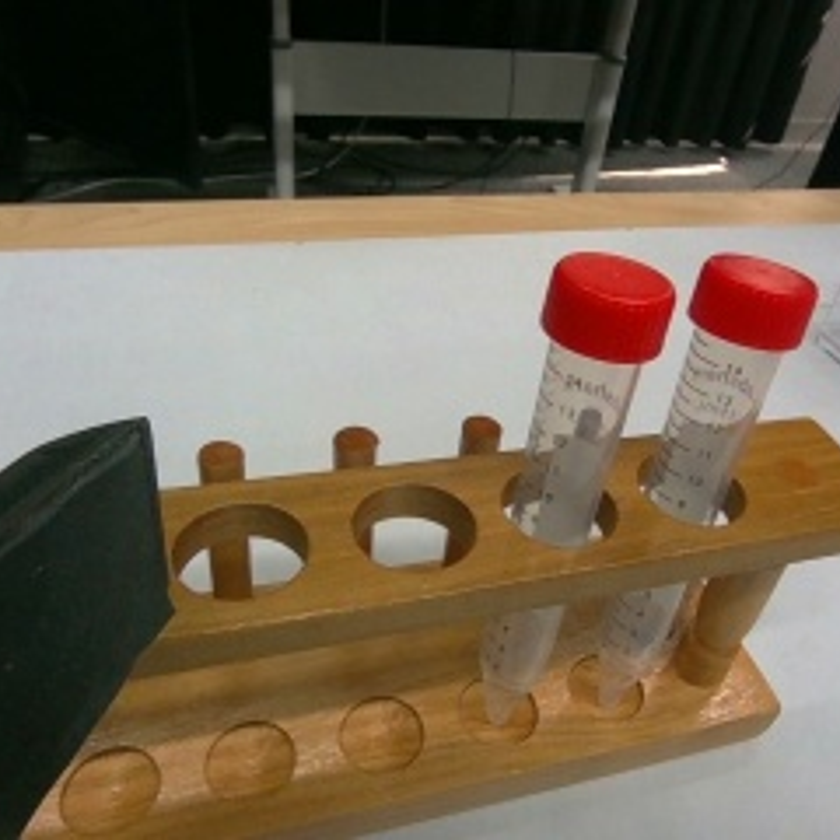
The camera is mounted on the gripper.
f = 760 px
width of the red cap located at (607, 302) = 1.9 cm.
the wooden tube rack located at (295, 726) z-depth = 18.1 cm.
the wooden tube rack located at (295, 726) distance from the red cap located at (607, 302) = 12.7 cm.
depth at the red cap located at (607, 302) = 11.9 cm.
